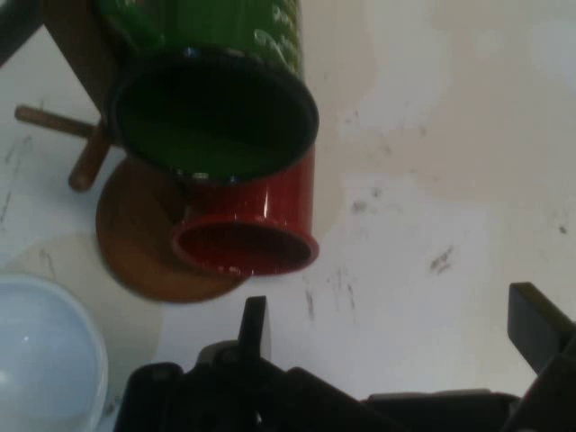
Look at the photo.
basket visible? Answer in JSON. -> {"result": false}
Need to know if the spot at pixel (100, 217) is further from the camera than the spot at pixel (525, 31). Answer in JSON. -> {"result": false}
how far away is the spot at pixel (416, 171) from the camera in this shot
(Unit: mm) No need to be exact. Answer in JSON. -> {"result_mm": 482}
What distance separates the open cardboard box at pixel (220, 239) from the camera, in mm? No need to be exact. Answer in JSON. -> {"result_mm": null}
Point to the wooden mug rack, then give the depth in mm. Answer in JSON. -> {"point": [134, 234], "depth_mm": 449}
